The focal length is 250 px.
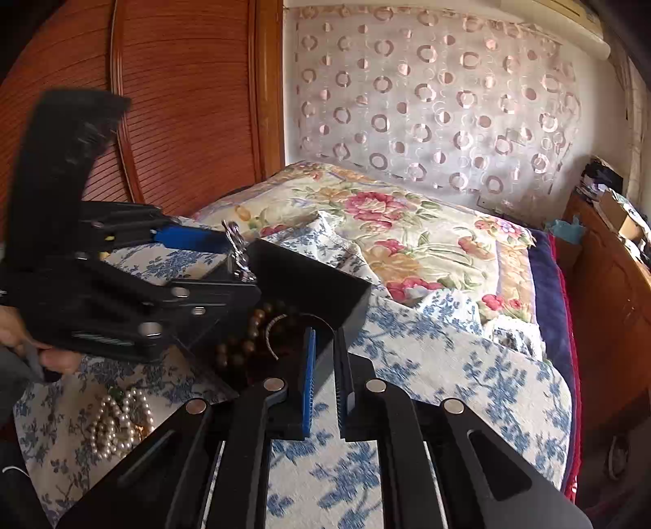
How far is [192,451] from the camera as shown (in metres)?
0.047

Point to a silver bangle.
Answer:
(285,325)

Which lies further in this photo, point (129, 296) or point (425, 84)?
point (425, 84)

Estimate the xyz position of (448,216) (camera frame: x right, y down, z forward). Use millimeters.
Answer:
(563, -263, 1012)

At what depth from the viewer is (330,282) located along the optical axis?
210mm

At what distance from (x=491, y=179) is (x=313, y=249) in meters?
1.586

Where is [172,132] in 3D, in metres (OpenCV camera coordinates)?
(-0.598, -0.562, 0.737)

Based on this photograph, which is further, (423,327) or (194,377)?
(423,327)

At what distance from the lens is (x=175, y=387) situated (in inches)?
7.00

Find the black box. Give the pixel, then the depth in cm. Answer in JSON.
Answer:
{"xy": [326, 285], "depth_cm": 21.3}

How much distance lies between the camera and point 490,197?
60.65 inches

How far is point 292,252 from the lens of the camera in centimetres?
22.2

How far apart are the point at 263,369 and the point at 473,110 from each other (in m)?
1.940

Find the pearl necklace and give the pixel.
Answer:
(116, 423)

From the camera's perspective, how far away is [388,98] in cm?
148.7

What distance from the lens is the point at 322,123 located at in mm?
1855

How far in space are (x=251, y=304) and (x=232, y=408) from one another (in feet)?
0.260

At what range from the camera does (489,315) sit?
1.858 feet

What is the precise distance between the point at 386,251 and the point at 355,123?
146.9 centimetres
